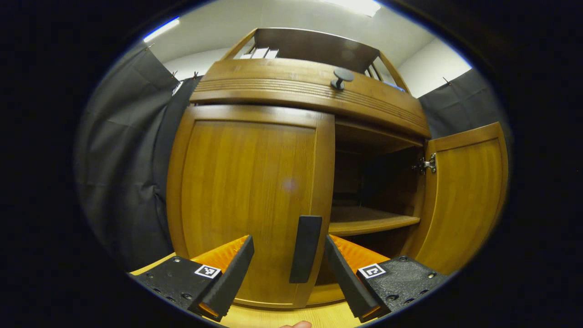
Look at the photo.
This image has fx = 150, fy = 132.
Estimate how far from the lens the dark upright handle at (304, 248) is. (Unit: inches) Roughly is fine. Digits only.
7
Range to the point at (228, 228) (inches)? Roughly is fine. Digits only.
8
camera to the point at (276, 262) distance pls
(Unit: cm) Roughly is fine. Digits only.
19
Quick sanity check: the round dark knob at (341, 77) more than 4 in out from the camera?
Yes
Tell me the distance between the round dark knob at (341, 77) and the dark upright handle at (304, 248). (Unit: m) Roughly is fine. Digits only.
0.32
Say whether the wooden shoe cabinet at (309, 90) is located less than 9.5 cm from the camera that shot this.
No
